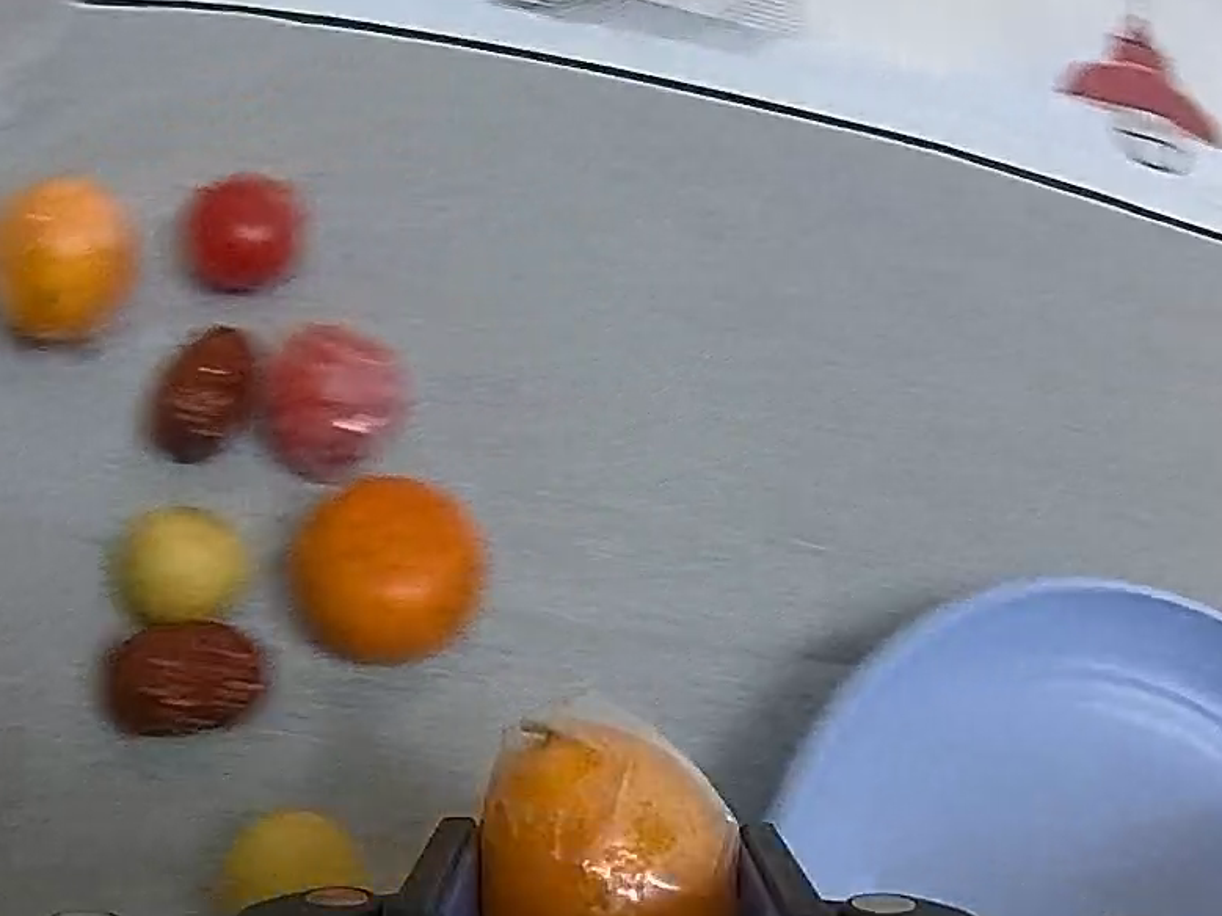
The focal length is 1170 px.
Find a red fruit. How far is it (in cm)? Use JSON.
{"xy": [331, 378], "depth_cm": 24.3}
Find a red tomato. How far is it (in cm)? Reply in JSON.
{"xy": [243, 223], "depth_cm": 26.5}
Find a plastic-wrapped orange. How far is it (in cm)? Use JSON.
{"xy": [611, 846], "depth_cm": 13.1}
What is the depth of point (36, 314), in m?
0.242
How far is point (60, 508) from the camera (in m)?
0.237
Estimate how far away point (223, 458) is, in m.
0.254
